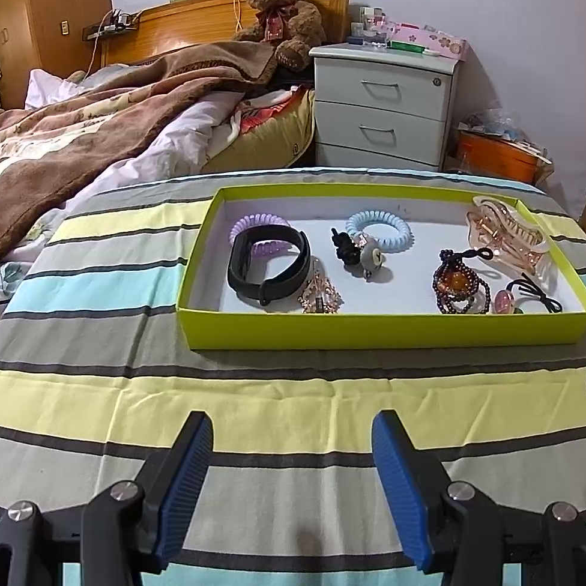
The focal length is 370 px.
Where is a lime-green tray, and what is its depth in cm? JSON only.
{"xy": [207, 329], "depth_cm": 20.6}
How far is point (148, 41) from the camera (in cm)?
139.7
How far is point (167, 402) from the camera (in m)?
0.196
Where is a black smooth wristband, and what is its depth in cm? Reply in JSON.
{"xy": [274, 288], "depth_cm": 23.2}
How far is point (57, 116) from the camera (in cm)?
99.1
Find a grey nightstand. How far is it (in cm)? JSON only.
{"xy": [384, 104], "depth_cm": 87.0}
